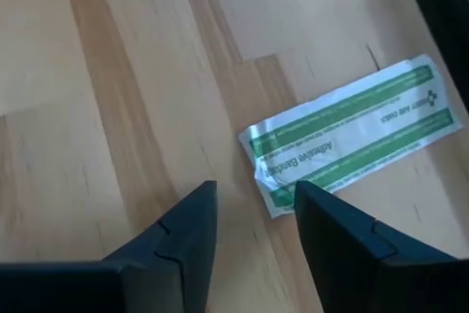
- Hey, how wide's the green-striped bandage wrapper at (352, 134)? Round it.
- 3cm.
